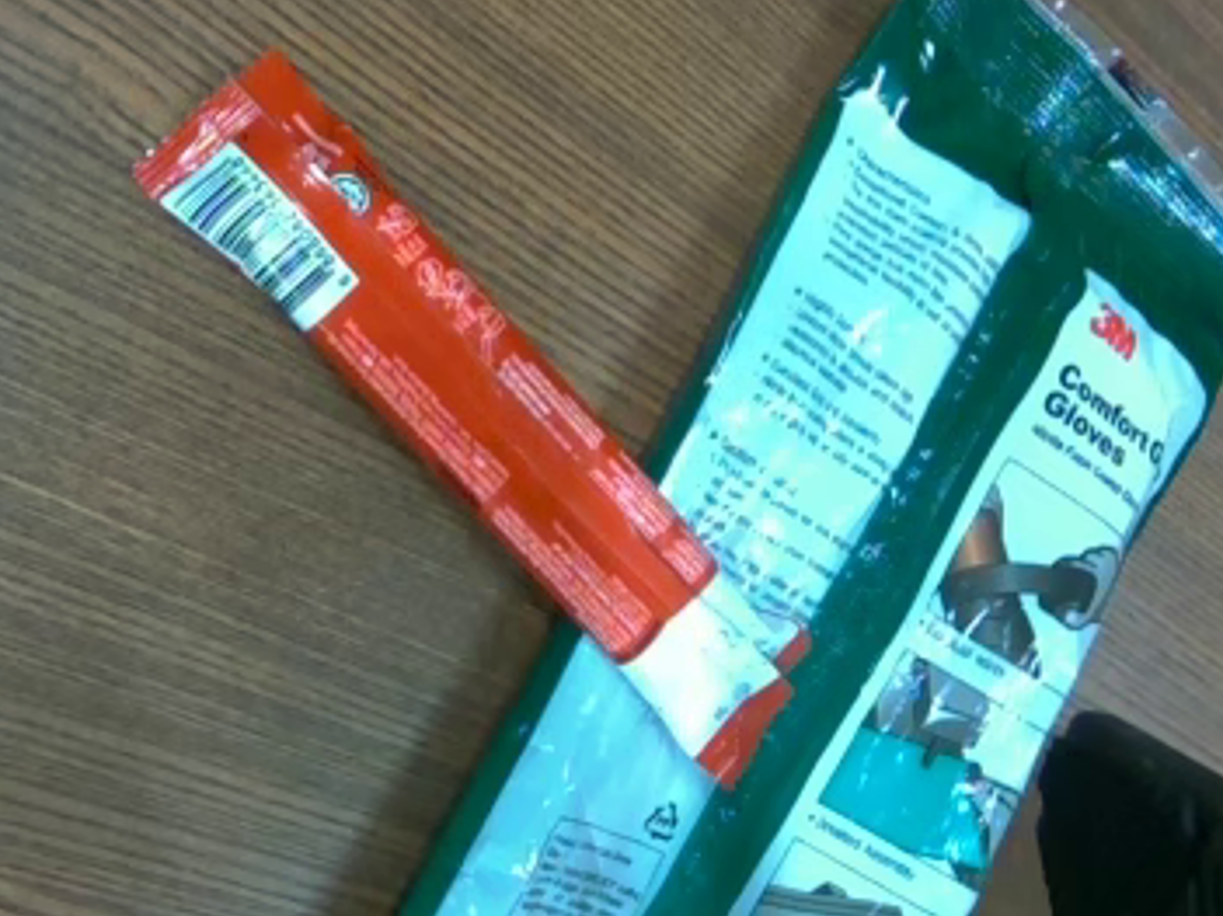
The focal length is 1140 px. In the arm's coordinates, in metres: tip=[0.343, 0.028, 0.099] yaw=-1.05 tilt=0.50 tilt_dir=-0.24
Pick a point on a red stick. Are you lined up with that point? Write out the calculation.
Red stick: pixel (430, 363)
Going straight down, the gripper lands at: (234, 511)
Error right in the picture ≈ 0.032 m
Error up in the picture ≈ 0.027 m
Picture right, in the arm's axes = (cos(yaw), sin(yaw)) = (cos(-1.05), sin(-1.05)) = (0.498, -0.867)
Picture up, in the arm's axes = (-sin(yaw), cos(yaw)) = (0.867, 0.498)
Move = error right × picture right + error up × picture up = 0.032 × (0.498, -0.867) + 0.027 × (0.867, 0.498) = (0.039, -0.014) m
Goal = tip + move = (0.343, 0.028) + (0.039, -0.014) = (0.382, 0.014) m
Distance to move = √(0.039² + (-0.014)²) = 0.041 m
Lined up (within 0.02 m)? 0.041 ≥ 0.02, so no
